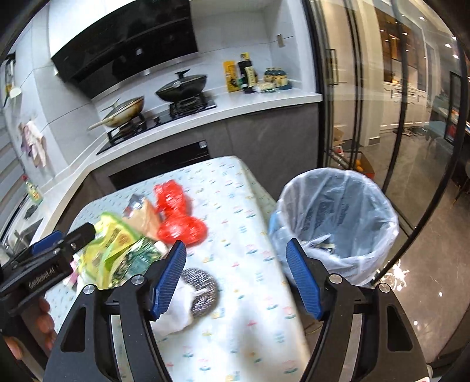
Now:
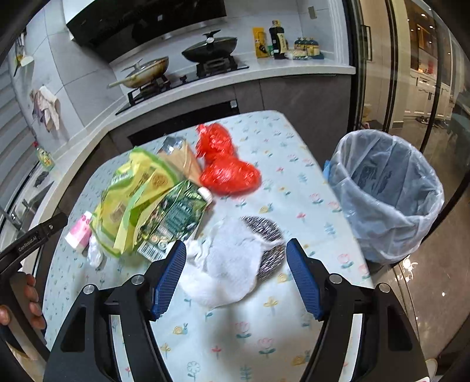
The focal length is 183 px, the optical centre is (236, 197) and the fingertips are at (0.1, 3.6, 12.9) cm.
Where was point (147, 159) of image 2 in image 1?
[114, 222]
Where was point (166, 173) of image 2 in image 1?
[129, 233]
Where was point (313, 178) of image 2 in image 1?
[251, 229]
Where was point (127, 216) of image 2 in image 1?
[102, 265]
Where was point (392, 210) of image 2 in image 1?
[324, 255]
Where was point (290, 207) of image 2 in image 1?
[228, 257]
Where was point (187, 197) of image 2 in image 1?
[145, 251]
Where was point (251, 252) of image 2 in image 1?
[184, 296]
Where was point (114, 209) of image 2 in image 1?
[94, 257]
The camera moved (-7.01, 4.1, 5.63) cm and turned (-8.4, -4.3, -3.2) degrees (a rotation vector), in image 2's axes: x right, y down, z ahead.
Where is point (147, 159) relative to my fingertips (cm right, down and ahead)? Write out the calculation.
Match in image 1: (114, 222)
Lens distortion: too large to triangulate
Depth by eye ≈ 21.3 cm
Right of the camera ≈ -11.5 cm
Down from the camera ≈ -4.9 cm
From the fingertips = (right, down, depth) - fingertips = (-11.5, -4.9, 21.3) - (0.1, 3.6, 12.9) = (-11.6, -8.5, 8.4) cm
Between the fingers? no
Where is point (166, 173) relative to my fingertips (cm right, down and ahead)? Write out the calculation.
Match in image 1: (129, 233)
Lens distortion: too large to triangulate
Depth by eye ≈ 22.4 cm
Right of the camera ≈ -9.1 cm
Down from the camera ≈ -3.1 cm
From the fingertips = (right, down, depth) - fingertips = (-9.1, -3.1, 22.4) - (0.1, 3.6, 12.9) = (-9.2, -6.7, 9.5) cm
Between the fingers? no
